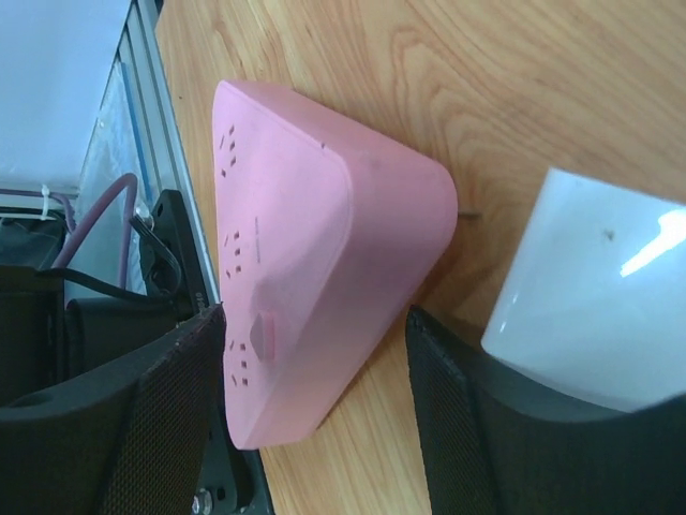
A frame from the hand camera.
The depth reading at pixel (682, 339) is 76 millimetres.
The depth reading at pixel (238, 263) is 172 millimetres.
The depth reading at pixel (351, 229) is 102 millimetres.
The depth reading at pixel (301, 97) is 172 millimetres.
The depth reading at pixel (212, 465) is 241 millimetres.
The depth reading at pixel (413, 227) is 108 millimetres.
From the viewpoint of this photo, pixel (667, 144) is 99 millimetres away.
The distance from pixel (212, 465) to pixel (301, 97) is 191 millimetres.
